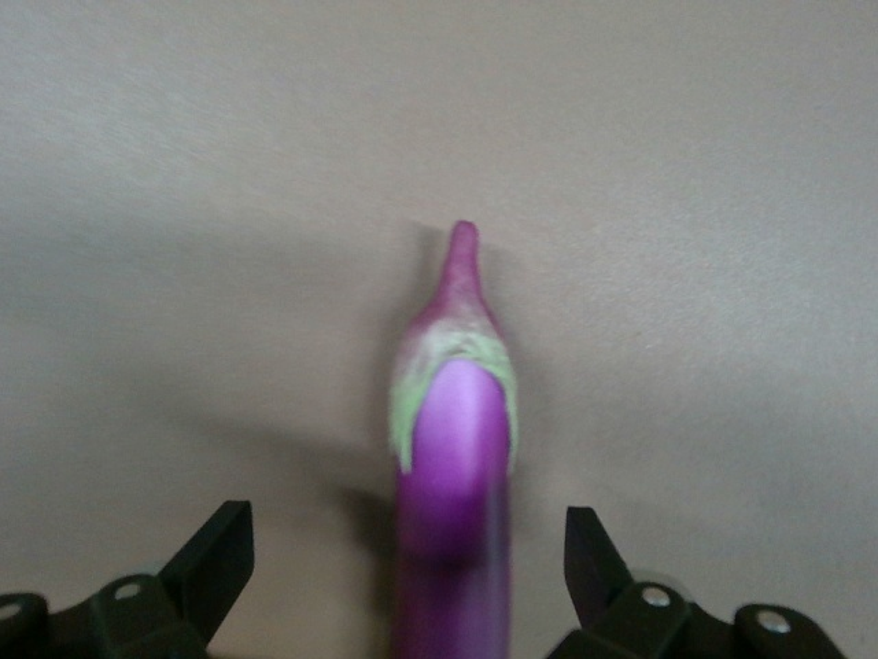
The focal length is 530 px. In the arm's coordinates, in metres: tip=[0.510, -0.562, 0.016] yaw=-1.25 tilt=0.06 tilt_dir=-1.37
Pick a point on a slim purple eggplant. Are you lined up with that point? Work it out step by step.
Slim purple eggplant: at (453, 468)
Where the gripper would land: (409, 536)
Offset right in the image: about 0.013 m
Offset up in the image: about 0.026 m
Image right, in the arm's axes = (cos(yaw), sin(yaw)) = (cos(-1.25), sin(-1.25)) = (0.315, -0.949)
Image up, in the arm's axes = (-sin(yaw), cos(yaw)) = (0.949, 0.315)
Move = offset right * image right + offset up * image up = 0.013 * (0.315, -0.949) + 0.026 * (0.949, 0.315) = (0.029, -0.004) m
Goal = tip + move = (0.510, -0.562) + (0.029, -0.004) = (0.539, -0.566) m
Length of the move = sqrt(0.029^2 + (-0.004)^2) = 0.029 m
Lined up (within 0.02 m)? 0.029 >= 0.02, so no
